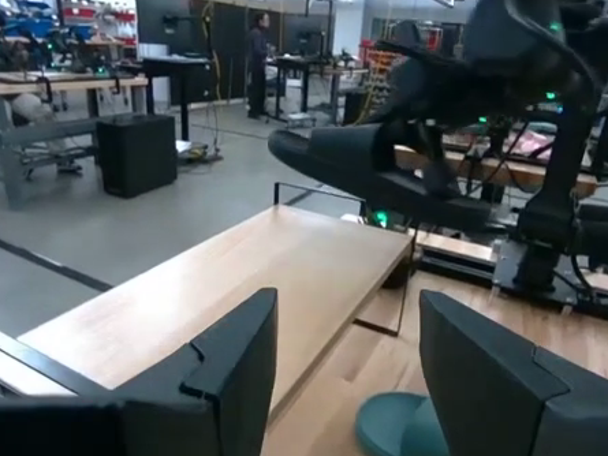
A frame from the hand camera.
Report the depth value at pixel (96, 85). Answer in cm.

307.4 centimeters

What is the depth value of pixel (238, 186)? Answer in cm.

390.6 centimeters

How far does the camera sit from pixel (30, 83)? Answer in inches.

103.6 inches

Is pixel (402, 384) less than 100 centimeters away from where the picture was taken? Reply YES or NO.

YES

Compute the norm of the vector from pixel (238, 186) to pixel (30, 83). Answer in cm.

171.1 centimeters

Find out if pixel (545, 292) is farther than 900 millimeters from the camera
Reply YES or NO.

NO

